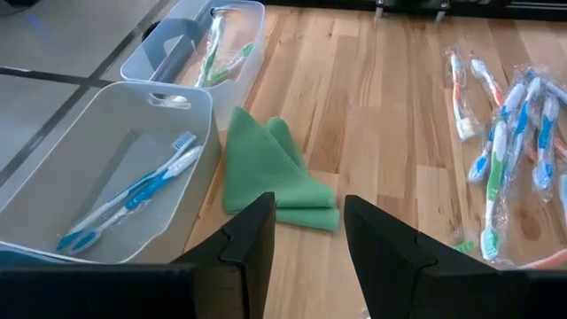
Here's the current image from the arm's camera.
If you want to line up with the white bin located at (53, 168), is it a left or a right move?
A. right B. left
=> B. left
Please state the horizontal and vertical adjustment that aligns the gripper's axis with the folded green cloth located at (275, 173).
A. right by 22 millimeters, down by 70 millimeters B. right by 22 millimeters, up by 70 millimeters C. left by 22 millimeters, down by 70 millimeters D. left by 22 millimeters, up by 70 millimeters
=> C. left by 22 millimeters, down by 70 millimeters
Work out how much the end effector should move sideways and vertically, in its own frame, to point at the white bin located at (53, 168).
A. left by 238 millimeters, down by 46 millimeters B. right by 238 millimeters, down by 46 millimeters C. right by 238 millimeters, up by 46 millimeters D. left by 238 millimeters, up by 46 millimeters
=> A. left by 238 millimeters, down by 46 millimeters
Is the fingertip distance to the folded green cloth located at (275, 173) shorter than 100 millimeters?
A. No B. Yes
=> A. No
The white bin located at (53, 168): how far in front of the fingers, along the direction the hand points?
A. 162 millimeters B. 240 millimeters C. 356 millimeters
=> A. 162 millimeters
